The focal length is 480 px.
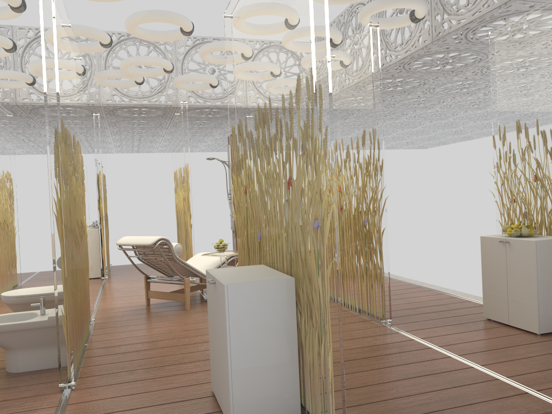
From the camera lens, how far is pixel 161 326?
174 inches

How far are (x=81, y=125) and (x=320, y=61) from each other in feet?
9.53

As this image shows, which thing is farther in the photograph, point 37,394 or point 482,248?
point 482,248

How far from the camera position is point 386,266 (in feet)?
13.6

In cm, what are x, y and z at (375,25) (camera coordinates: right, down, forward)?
(86, -156, 411)

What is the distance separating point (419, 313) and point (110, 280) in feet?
16.0

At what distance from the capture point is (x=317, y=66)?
7.18ft

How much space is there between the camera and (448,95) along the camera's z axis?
27.0ft

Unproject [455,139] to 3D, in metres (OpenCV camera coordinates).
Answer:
(5.67, -2.14, 15.13)

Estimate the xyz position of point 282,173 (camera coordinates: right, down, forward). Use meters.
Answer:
(0.04, -0.18, 2.53)

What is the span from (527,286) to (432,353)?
1.01 meters

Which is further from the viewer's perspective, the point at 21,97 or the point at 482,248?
the point at 21,97

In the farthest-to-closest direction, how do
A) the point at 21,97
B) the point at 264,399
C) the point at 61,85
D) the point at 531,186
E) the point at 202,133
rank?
1. the point at 202,133
2. the point at 21,97
3. the point at 531,186
4. the point at 61,85
5. the point at 264,399

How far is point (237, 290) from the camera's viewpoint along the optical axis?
7.59 feet

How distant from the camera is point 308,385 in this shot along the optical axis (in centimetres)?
231

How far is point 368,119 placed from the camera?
418 cm

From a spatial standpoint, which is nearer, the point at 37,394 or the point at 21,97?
the point at 37,394

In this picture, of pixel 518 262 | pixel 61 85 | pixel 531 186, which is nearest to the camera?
pixel 61 85

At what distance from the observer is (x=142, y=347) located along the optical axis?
3796 millimetres

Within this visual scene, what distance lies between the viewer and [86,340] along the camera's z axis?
383cm

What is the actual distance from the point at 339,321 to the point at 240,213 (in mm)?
1614

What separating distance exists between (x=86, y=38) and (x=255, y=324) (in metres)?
6.97

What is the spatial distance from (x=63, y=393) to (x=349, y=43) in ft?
12.0
